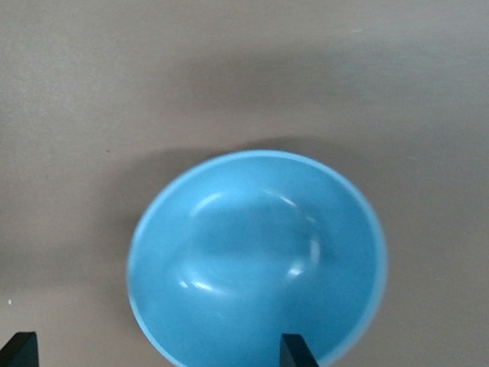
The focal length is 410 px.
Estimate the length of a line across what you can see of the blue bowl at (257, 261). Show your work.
Real size ≈ 13.8 cm
Opposite edges: (133, 314), (378, 222)
Size in the image = √((378 − 133)² + (314 − 222)²) = 262 px
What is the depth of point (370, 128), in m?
0.242
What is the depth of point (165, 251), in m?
0.239
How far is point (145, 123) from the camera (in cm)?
23.8
